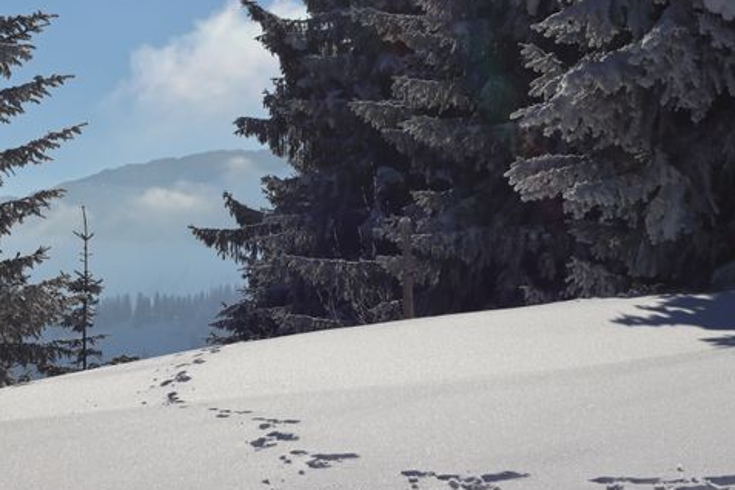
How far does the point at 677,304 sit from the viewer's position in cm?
815

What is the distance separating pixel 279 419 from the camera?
5.07m

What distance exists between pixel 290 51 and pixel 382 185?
4.72 m

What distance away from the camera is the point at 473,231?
1297 cm

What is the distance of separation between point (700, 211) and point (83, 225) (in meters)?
25.0

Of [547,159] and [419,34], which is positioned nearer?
[547,159]

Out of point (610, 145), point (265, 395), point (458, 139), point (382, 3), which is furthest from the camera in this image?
point (382, 3)

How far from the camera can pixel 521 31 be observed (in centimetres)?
1287

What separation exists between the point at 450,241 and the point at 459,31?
333 centimetres

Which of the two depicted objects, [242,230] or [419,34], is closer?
[419,34]

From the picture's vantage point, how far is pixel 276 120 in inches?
754

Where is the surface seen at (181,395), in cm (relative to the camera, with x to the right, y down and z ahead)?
(-147, 118, 637)

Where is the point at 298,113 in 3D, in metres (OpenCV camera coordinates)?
(-1.56, -2.96, 18.35)

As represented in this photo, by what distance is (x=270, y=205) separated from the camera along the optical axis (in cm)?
2145

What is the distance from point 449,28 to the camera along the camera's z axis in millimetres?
13407

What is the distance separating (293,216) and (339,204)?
1113mm

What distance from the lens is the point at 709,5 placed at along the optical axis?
346 inches

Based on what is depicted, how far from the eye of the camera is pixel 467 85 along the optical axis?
44.0 ft

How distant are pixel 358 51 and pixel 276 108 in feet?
7.97

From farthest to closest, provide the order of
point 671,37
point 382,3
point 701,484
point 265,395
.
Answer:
point 382,3 → point 671,37 → point 265,395 → point 701,484

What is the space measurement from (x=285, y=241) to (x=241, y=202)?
2.72 meters

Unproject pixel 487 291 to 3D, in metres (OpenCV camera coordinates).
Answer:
(2.09, 0.82, 14.36)

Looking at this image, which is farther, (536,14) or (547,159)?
(536,14)
